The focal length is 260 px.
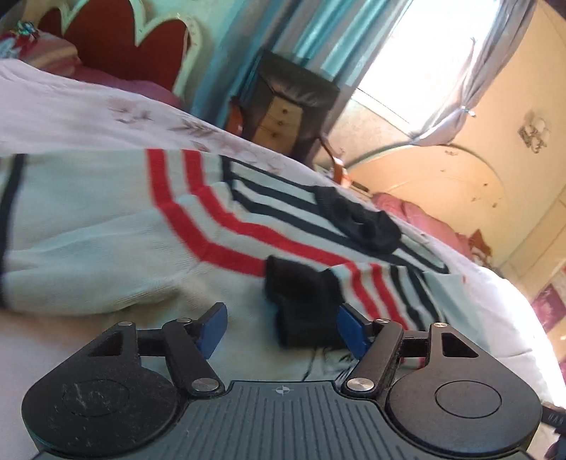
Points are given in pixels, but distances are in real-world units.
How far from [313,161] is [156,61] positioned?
109.7 centimetres

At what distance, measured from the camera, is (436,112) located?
1.39 meters

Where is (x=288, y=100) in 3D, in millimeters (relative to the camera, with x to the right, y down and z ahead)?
(17, -683, 1127)

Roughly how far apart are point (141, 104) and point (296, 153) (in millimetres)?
1080

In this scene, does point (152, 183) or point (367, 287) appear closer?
point (152, 183)

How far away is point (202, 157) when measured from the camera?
25.4 cm

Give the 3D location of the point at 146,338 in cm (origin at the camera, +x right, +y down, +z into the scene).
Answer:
(-5.0, 3.4, 8.3)

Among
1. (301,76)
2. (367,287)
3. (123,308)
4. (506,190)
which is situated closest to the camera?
(123,308)

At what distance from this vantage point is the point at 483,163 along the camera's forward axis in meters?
1.52

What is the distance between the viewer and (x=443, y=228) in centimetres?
177.6

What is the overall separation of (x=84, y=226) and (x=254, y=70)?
1181 mm

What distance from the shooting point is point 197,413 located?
0.169 ft

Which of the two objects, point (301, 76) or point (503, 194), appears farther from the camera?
point (503, 194)

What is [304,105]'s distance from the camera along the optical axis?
116.5cm

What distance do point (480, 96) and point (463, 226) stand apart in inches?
43.20

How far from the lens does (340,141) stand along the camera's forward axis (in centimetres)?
154.7

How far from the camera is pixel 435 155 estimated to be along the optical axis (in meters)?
1.51

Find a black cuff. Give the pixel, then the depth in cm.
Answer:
(304, 304), 17.7 cm
